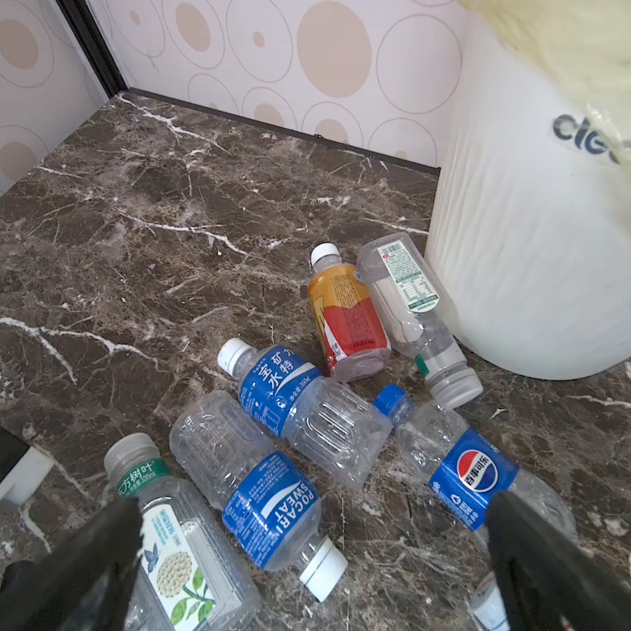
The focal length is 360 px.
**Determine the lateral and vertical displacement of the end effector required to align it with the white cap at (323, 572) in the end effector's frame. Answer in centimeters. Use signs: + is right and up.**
0.8, -16.9

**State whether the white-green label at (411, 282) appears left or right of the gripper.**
right

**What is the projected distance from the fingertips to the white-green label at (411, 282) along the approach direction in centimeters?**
24.2

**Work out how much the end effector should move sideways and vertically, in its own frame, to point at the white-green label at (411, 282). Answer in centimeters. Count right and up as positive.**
9.4, -4.0

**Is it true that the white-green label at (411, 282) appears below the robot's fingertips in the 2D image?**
no

